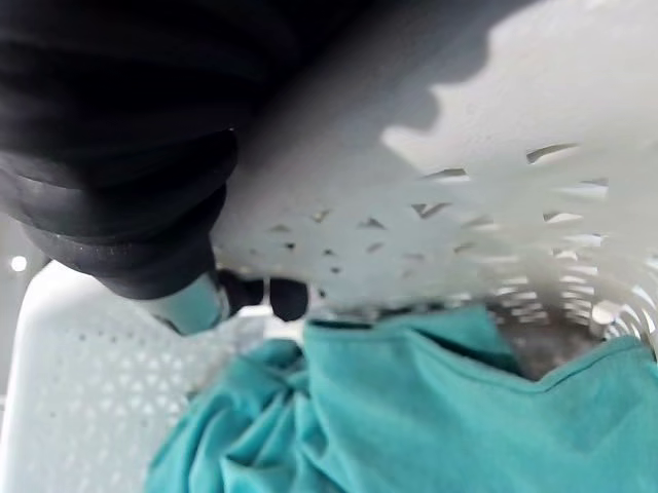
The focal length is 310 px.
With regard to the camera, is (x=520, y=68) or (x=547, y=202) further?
(x=547, y=202)

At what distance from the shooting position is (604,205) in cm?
7.4

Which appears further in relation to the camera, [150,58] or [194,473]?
[194,473]

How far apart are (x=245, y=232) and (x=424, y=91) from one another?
63 millimetres

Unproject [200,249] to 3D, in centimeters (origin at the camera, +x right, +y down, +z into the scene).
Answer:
(-2.9, -0.2, 7.4)

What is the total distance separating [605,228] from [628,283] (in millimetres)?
44

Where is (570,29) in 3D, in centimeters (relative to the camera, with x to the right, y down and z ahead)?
(3.6, -3.3, 4.3)

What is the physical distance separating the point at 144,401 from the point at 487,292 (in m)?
0.184

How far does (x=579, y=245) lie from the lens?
9.1 centimetres

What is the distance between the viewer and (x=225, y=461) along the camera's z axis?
142 mm

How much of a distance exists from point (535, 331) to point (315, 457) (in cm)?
13.0

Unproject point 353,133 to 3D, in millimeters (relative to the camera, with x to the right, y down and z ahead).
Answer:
(7, -25, 62)

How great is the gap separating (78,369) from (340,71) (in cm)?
18.7

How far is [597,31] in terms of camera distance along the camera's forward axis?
0.043 meters

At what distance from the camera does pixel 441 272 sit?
0.373 feet

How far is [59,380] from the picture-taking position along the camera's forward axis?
153mm

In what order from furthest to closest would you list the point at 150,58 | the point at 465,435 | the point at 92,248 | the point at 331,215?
1. the point at 465,435
2. the point at 331,215
3. the point at 92,248
4. the point at 150,58

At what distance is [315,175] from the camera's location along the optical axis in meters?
0.073

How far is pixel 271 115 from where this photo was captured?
0.062m

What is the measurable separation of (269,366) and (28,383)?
0.381 feet

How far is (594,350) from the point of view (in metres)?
0.124

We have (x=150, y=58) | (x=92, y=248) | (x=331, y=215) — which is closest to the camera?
(x=150, y=58)

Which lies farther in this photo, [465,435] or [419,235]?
[465,435]
